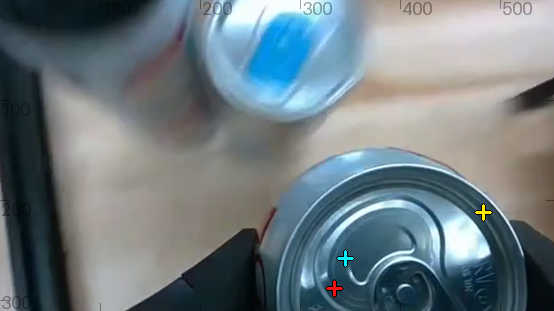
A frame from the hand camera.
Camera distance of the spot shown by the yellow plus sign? Approx. 7.8 centimeters
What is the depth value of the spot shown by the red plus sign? Approx. 7.7 centimeters
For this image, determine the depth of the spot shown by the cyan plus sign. Approx. 7.8 centimeters
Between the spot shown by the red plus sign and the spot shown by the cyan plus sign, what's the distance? Approx. 0.7 centimeters
